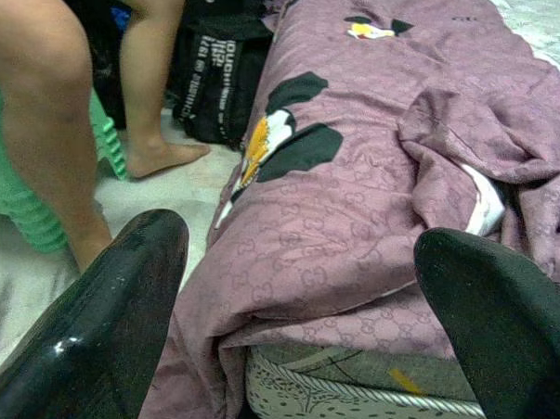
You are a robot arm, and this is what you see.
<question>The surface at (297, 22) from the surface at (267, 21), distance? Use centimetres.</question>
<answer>44.9 centimetres</answer>
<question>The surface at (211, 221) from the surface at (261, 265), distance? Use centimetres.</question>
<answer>65.5 centimetres</answer>
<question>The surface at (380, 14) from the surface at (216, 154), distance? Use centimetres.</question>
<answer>57.2 centimetres</answer>
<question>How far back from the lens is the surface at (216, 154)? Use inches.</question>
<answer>43.4 inches</answer>
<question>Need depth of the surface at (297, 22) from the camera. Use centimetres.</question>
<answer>73.3 centimetres</answer>
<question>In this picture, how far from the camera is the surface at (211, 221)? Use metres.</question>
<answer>0.902 metres</answer>
